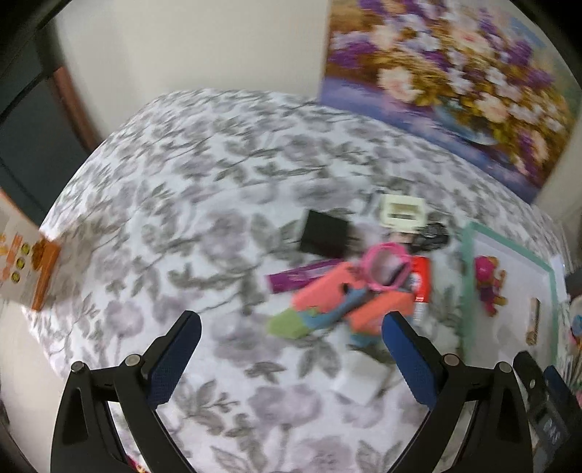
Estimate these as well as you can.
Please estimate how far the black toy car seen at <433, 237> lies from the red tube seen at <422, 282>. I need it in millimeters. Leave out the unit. 63
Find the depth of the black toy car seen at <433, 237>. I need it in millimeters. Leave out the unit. 229
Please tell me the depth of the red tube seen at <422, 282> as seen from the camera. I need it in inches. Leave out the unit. 8.2
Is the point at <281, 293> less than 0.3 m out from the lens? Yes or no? yes
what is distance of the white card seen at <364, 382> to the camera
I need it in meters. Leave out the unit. 0.184
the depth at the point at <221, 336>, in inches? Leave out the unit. 8.0
